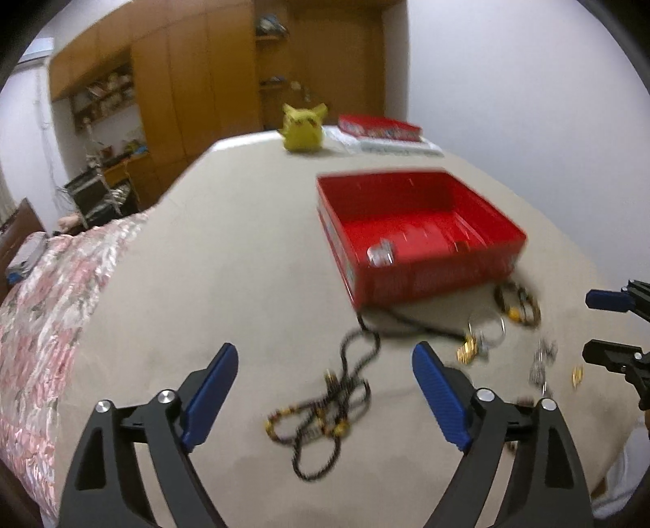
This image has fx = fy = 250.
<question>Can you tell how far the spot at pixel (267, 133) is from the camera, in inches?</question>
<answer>40.4 in</answer>
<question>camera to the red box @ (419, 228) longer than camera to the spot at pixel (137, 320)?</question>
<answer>yep</answer>
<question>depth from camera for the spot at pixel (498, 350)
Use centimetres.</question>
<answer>20.7 cm</answer>
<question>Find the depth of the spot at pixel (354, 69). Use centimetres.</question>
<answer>198.9 cm</answer>
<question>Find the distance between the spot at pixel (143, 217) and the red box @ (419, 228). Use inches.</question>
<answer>59.3 in</answer>
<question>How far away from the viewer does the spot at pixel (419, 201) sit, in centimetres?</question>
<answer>42.9 cm</answer>
